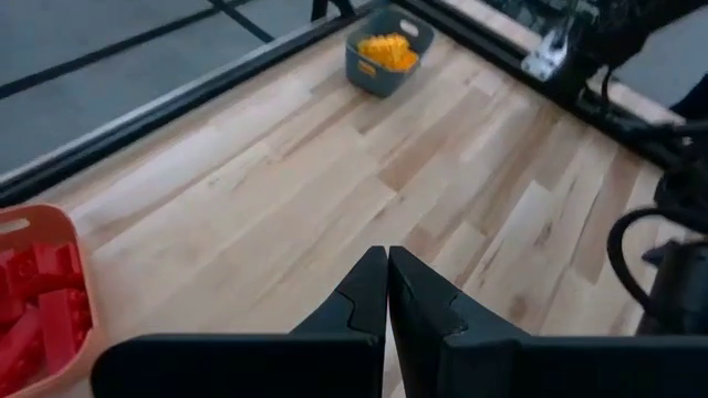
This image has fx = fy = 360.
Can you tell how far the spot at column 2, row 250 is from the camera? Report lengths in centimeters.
Depth: 32 cm.
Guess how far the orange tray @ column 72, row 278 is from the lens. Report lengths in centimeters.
Depth: 30 cm.
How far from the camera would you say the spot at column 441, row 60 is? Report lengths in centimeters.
The camera is 65 cm from the spot at column 441, row 60.
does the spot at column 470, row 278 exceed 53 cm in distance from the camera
No.
